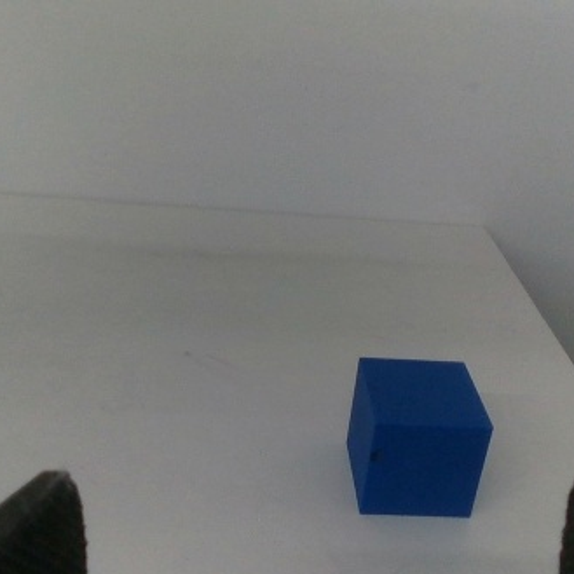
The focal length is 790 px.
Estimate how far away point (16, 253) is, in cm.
54.2
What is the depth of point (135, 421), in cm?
38.9
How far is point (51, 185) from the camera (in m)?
0.625
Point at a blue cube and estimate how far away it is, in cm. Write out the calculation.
Position in the image: (419, 435)
Endpoints: (417, 514), (423, 359)
Size in pixels = √((423 - 417)² + (514 - 359)²) = 155 px
Physical size ≈ 6.9 cm
Distance from the camera = focal length × physical size / size in pixels = 790 × 6.9 / 155 = 35.2 cm
